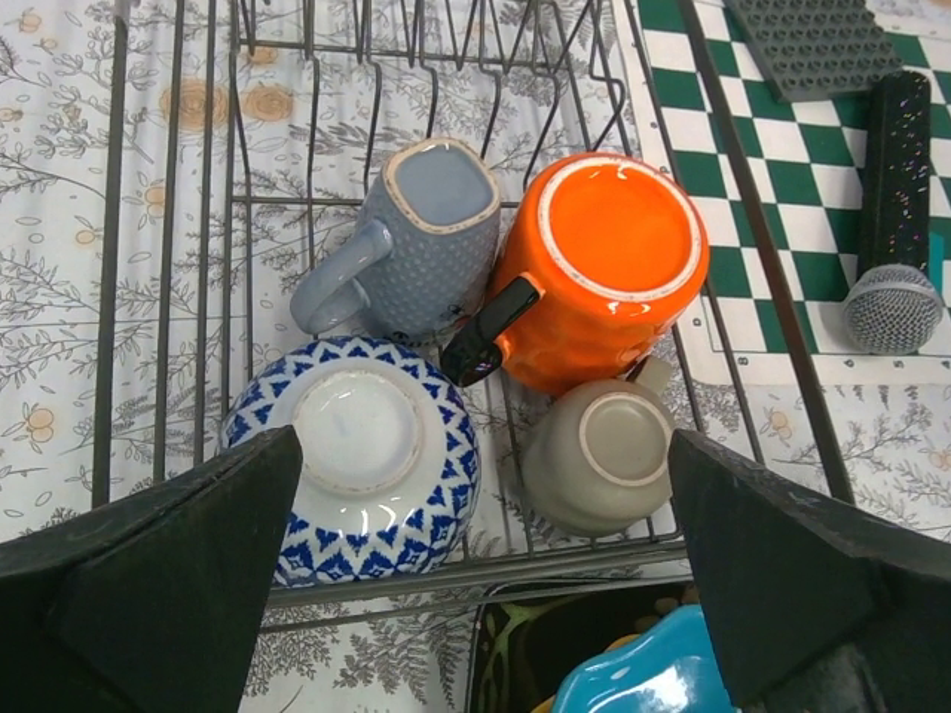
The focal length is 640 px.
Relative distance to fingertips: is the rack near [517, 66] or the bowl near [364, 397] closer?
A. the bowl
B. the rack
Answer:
A
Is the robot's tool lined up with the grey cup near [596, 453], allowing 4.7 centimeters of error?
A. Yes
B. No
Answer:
B
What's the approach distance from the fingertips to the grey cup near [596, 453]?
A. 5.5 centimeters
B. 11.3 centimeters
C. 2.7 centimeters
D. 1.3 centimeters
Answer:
A
